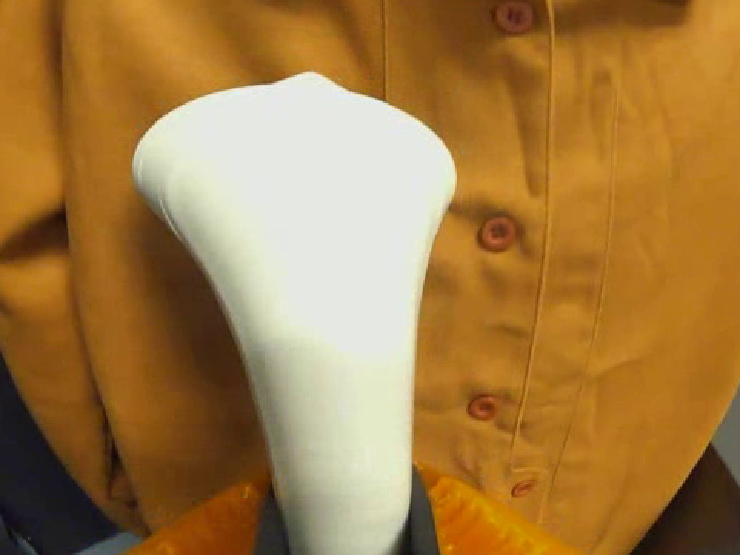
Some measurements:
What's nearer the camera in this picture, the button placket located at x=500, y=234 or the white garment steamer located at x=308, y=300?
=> the white garment steamer
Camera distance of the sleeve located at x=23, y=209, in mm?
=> approximately 160 mm
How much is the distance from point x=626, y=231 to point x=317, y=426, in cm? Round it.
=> approximately 17 cm
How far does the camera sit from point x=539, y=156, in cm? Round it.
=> approximately 18 cm
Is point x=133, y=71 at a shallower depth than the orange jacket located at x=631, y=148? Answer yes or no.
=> yes
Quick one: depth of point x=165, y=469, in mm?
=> approximately 218 mm
